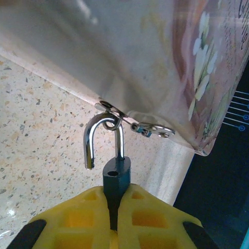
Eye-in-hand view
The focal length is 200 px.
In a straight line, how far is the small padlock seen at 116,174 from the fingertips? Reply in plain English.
The distance from the fingertips to the small padlock seen at 116,174 is 0.6 in.
